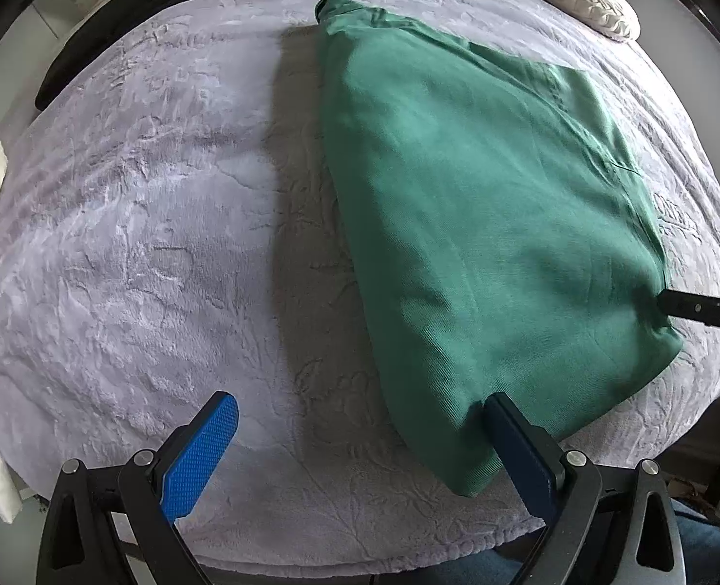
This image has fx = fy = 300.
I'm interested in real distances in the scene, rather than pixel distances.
(1) Can you measure the spot at (484, 225) to the spot at (529, 167)?
Solution: 64 millimetres.
(2) whats closer to the camera the spot at (262, 337) or the spot at (355, 263)
Solution: The spot at (355, 263).
(3) Camera-to-spot at (341, 558) range?
Solution: 138 millimetres.
(4) distance camera the spot at (484, 225)
Solution: 123 millimetres.
(5) Range to the spot at (529, 167)?
Solution: 143 millimetres.
